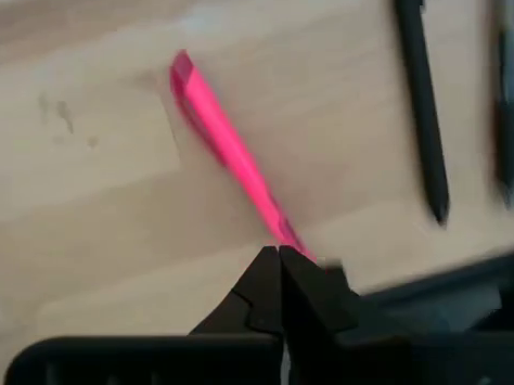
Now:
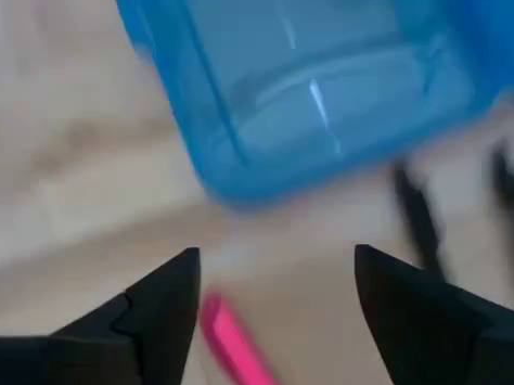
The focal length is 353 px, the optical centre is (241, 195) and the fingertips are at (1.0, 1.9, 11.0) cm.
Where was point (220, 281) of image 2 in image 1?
[187, 47]
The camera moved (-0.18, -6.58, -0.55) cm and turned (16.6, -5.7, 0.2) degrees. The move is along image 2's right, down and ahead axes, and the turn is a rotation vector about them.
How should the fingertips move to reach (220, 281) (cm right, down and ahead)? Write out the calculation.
Match in image 1: (187, 47)
Lens distortion: small
With the camera's turn undone = (187, 47) rotated by (-16.6, 5.7, -0.2) degrees = (225, 158)
Disparity in y = 158 − 281 = -123 px
Pixels from centre = 158 − 195 = -37 px
Depth = (focal length × move down − pixels from centre × move ahead) ÷ disparity = (353 × (-6.58) − (-37) × (-0.55)) ÷ (-123) = (-2322.74 − 20.35) ÷ (-123) = -2343.09 ÷ (-123) = 19.0 cm
Right of the camera = (x − centre x) × depth ÷ focal length = (220 − 241) × 19.0 ÷ 353 = -1.1 cm
Down from the camera = (y − centre y) × depth ÷ focal length = (281 − 195) × 19.0 ÷ 353 = 4.6 cm
Offset = (right, down, depth) − fingertips = (-1.1, 4.6, 19.0) − (1.0, 1.9, 11.0) = (-2.1, 2.7, 8.0) cm
Between the fingers? no
